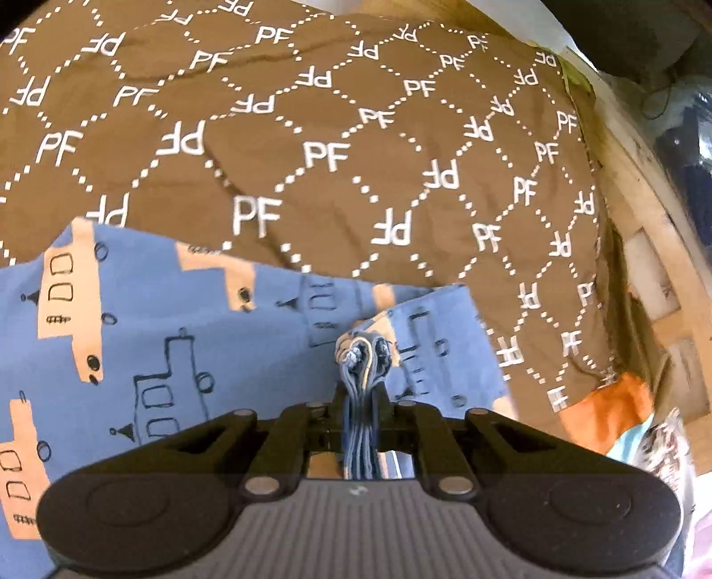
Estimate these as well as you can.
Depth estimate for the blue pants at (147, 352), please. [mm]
140
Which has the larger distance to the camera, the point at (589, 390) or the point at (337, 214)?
point at (589, 390)
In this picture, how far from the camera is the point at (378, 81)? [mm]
254
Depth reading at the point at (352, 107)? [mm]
234
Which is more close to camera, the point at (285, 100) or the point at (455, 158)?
point at (285, 100)
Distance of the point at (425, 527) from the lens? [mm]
49
